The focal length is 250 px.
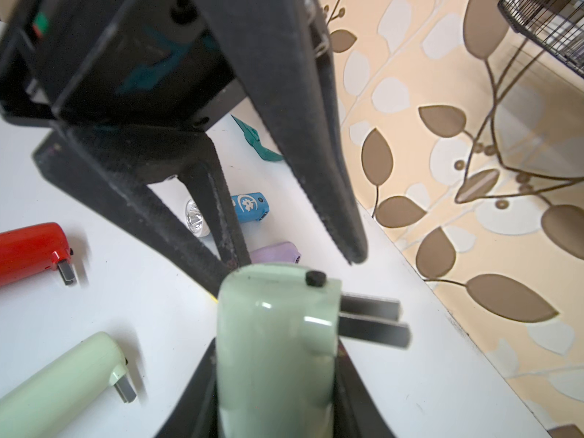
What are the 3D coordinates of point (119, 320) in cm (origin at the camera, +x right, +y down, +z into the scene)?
(-15.4, 8.4, 20.8)

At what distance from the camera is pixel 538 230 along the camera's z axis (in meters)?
0.413

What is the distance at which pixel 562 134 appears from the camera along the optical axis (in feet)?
1.237

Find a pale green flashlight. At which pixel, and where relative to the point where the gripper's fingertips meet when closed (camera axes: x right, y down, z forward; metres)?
(275, 341), offset (0.001, -0.017, -0.027)

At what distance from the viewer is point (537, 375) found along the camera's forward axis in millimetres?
450

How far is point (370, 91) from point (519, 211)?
1.106 ft

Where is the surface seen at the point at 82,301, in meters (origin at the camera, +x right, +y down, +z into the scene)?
(-0.183, 0.067, 0.202)

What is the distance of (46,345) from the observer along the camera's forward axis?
0.576 ft

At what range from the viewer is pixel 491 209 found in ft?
1.462

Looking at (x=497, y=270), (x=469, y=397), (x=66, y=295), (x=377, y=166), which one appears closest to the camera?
(x=66, y=295)

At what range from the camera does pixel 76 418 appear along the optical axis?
0.164m

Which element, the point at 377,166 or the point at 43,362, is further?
the point at 377,166

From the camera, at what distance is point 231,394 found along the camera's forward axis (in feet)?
0.236

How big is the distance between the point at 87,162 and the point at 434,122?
0.542m

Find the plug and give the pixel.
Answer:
[370,318]

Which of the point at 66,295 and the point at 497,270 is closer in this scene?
the point at 66,295

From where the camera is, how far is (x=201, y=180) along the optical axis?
113mm

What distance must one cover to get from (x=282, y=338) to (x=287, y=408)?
2.0cm

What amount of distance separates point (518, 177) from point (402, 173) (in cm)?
17.5

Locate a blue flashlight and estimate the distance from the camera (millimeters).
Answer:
(249, 206), 341 millimeters
